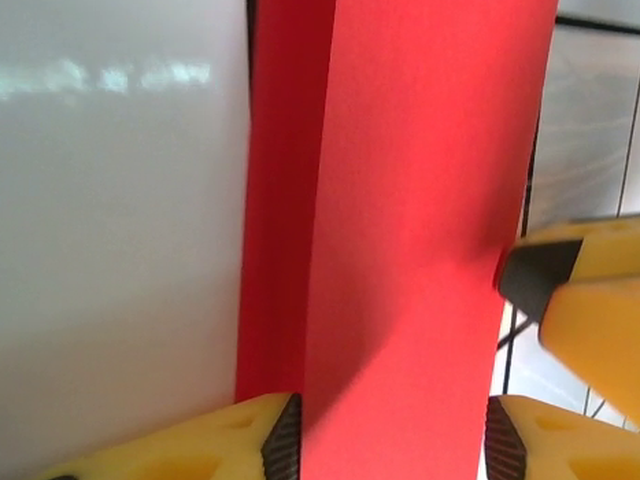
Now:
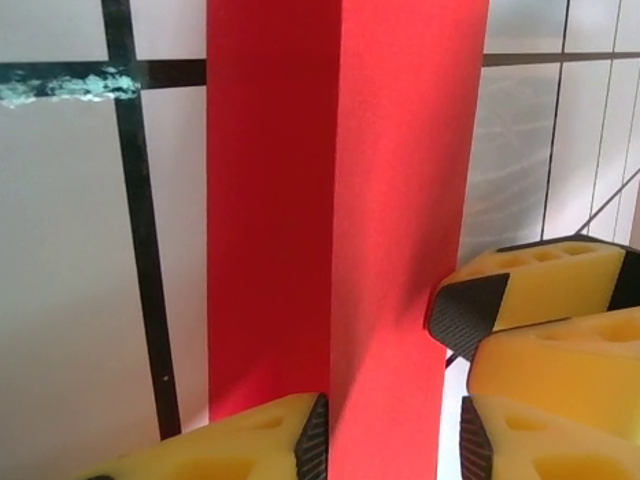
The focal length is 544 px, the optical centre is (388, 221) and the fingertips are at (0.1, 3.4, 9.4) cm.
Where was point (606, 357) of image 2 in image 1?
out of view
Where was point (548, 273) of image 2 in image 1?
[624, 240]
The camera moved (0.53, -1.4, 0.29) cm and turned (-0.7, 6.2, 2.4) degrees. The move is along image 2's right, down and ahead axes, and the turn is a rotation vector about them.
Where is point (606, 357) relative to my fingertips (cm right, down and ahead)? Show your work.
Match in image 1: out of view, so can't triangulate
Estimated depth ≈ 10.3 cm
Right of the camera = (x - centre x) × depth / focal length = (606 - 388) × 10.3 / 544 = 4.1 cm
Down from the camera = (y - centre y) × depth / focal length = (357 - 221) × 10.3 / 544 = 2.6 cm
From the fingertips = (right, down, depth) - fingertips = (4.1, 2.6, 10.3) - (0.1, 3.4, 9.4) = (4.0, -0.8, 0.9) cm
Would the fingertips close on that exact spot? maybe
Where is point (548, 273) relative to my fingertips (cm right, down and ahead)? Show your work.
Match in image 1: (624, 240)
Lens distortion: small
Without the rotation = (624, 240) rotated by (0.7, -6.2, -2.4) degrees = (557, 224)
Disparity in y = 224 - 273 = -49 px
Pixels from centre = 224 - 221 = 3 px
Depth = (focal length × move down - pixels from centre × move ahead) / disparity = (544 × (-1.4) - 3 × 0.29) / (-49) = (-761.6 - 0.87) / (-49) = -762.47 / (-49) = 15.6 cm
Right of the camera = (x - centre x) × depth / focal length = (548 - 388) × 15.6 / 544 = 4.6 cm
Down from the camera = (y - centre y) × depth / focal length = (273 - 221) × 15.6 / 544 = 1.5 cm
From the fingertips = (right, down, depth) - fingertips = (4.6, 1.5, 15.6) - (0.1, 3.4, 9.4) = (4.5, -1.9, 6.2) cm
Would the fingertips close on that exact spot? no
